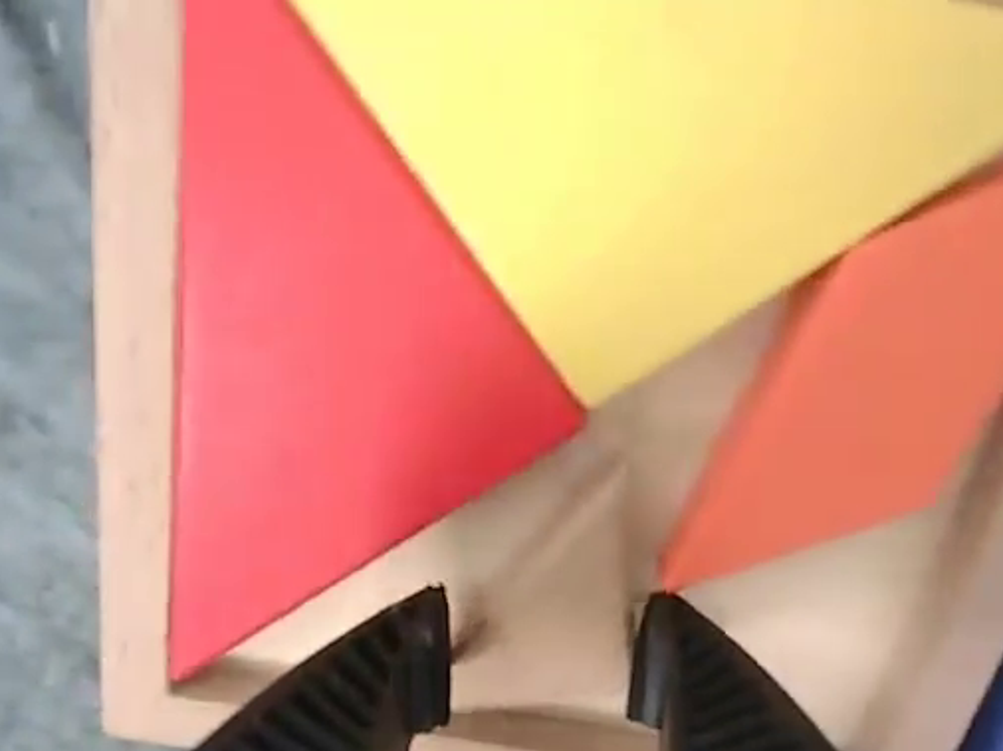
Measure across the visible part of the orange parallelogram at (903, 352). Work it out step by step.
True size ≈ 2.8 cm
Opposite edges: (804, 288), (993, 411)
Apparent size = √((993 − 804)² + (411 − 288)²) = 225 px
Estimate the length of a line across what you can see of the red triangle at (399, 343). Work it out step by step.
True size ≈ 4.3 cm
Opposite edges: (177, 339), (534, 346)
Apparent size = √((534 − 177)² + (346 − 339)²) = 357 px
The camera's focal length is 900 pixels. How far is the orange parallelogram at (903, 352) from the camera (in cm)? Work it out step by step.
Depth = focal length × true size ÷ apparent size = 900 × 2.8 ÷ 225 = 11.2 cm
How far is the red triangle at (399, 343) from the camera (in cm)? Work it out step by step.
Depth = focal length × true size ÷ apparent size = 900 × 4.3 ÷ 357 = 10.8 cm
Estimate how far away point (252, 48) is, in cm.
9.4
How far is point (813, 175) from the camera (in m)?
0.096
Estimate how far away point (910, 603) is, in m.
0.126
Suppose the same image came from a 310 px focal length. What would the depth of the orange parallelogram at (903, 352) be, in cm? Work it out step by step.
Depth = focal length × true size ÷ apparent size = 310 × 2.8 ÷ 225 = 3.9 cm
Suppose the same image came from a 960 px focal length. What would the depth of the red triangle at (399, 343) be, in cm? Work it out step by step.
Depth = focal length × true size ÷ apparent size = 960 × 4.3 ÷ 357 = 11.6 cm
